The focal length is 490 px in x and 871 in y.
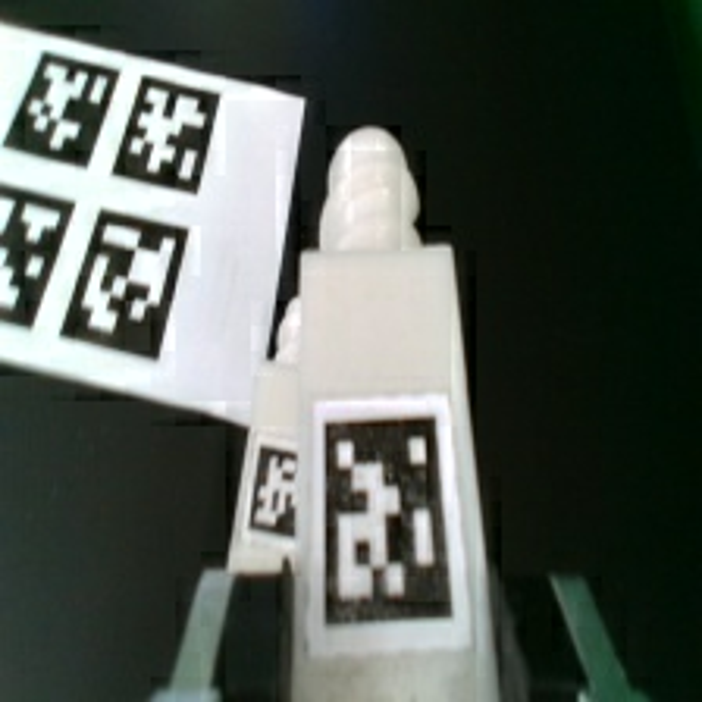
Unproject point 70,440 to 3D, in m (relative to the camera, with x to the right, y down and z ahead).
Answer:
(-0.124, 0.023, 0.217)

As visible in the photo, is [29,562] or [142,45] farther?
[142,45]

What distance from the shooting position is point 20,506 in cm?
20.5

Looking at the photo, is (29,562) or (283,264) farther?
(283,264)

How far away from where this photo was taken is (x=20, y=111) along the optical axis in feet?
0.915

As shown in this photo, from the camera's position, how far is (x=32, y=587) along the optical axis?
0.195m

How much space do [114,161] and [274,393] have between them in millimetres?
140

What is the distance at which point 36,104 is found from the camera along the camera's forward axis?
0.922 ft

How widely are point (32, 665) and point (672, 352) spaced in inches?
12.04

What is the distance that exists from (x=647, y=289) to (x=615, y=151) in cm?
6.3

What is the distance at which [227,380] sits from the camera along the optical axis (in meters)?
0.233

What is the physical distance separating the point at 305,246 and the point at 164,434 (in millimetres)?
90

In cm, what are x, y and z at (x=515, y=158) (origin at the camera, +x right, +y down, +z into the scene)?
(9.7, -6.4, 30.3)

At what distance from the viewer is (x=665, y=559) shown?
22.3cm

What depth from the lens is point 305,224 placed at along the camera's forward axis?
270 mm

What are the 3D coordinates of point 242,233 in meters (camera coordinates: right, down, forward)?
(-0.060, -0.034, 0.263)

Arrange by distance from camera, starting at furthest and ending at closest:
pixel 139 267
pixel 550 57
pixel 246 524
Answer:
1. pixel 550 57
2. pixel 139 267
3. pixel 246 524

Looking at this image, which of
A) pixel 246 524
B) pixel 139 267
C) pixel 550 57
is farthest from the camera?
pixel 550 57

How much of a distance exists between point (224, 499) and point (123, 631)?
46mm

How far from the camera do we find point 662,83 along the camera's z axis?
1.119 feet

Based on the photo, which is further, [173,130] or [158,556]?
[173,130]

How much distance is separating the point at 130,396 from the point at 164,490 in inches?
1.30

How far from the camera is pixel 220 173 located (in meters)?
0.277
